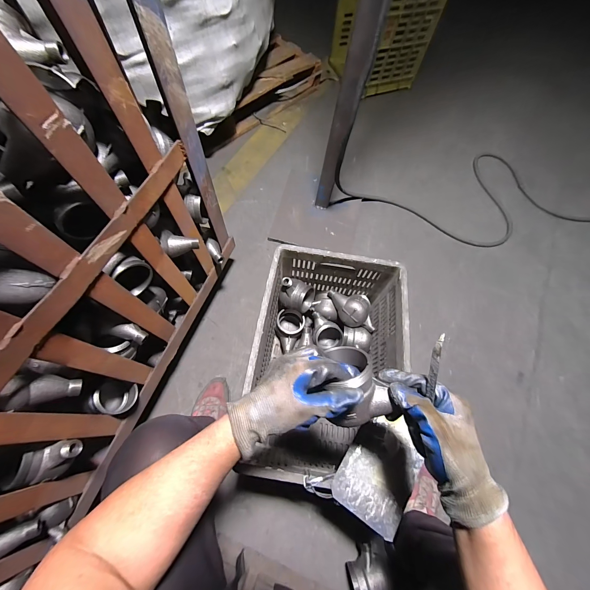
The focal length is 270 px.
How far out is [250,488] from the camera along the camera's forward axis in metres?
0.668

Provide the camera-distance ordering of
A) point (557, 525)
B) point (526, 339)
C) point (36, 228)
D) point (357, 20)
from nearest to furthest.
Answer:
point (36, 228)
point (357, 20)
point (557, 525)
point (526, 339)

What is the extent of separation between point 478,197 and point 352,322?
0.863m

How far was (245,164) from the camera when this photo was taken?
44.08 inches

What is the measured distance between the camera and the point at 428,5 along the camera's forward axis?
42.38 inches

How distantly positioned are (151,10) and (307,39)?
141.0 centimetres

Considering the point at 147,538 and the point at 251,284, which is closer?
the point at 147,538

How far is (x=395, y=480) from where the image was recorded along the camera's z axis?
0.460m

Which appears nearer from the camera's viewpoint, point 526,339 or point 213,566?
point 213,566

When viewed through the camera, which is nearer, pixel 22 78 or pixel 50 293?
pixel 22 78

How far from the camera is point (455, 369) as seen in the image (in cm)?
81.4

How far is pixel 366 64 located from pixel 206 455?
2.338 ft

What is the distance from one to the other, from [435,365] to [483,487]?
116 millimetres

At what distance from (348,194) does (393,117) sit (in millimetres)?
680

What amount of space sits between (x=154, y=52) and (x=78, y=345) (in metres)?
0.436

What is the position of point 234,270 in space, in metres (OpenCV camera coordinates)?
(-0.207, -0.083, 0.924)

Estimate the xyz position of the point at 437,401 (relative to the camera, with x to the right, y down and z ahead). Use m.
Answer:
(0.162, 0.121, 0.310)

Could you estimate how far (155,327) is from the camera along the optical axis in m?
0.591

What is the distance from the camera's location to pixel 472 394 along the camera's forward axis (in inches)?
30.83

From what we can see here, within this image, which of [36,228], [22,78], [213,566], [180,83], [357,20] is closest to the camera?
[22,78]

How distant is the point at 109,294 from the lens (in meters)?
0.438

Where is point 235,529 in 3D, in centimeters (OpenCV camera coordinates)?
(-13.8, 54.5, 63.1)

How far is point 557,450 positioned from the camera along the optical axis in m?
0.734
